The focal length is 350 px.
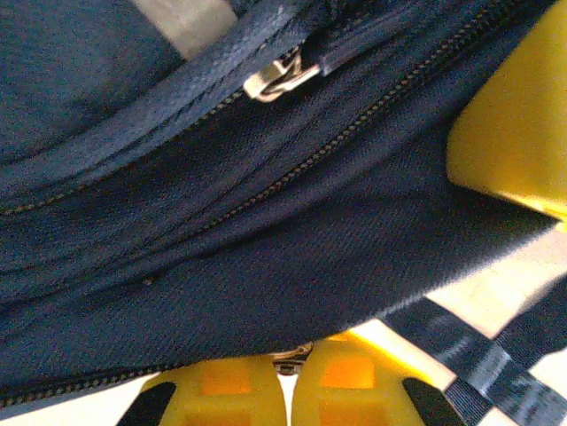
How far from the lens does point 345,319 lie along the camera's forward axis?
79mm

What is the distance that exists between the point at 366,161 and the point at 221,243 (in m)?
0.042

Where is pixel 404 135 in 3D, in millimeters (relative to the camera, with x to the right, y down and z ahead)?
(30, -19, 87)

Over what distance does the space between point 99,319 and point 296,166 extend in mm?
61

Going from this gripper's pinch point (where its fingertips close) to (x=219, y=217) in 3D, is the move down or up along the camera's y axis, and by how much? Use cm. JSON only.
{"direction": "up", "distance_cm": 3.3}

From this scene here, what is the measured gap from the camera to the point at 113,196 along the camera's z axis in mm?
85

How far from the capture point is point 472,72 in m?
0.084

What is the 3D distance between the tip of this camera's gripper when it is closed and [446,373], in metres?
0.119

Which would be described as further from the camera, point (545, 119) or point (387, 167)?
point (387, 167)

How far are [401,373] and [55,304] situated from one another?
0.274 ft

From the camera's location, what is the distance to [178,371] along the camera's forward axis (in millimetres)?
67

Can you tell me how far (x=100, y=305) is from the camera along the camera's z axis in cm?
8.7

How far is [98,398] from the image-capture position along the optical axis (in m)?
0.148

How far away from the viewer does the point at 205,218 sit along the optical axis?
0.289 ft

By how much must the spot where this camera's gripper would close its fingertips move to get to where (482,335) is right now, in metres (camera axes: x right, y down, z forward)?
(0.098, 0.027, 0.080)

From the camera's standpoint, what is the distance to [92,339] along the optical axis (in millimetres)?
83

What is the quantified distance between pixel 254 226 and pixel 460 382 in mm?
150

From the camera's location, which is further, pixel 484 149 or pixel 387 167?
pixel 387 167

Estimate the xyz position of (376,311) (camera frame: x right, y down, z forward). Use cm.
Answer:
(2.1, 2.3, 7.8)

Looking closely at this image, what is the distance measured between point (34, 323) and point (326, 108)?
0.091m

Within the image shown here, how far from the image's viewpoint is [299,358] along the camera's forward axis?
0.073m

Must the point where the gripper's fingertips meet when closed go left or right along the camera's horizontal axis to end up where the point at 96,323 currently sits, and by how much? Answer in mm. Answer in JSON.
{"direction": "left", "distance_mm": 48}

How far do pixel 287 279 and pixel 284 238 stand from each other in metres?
0.010

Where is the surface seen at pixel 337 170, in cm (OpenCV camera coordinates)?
(1.3, -1.0, 8.8)
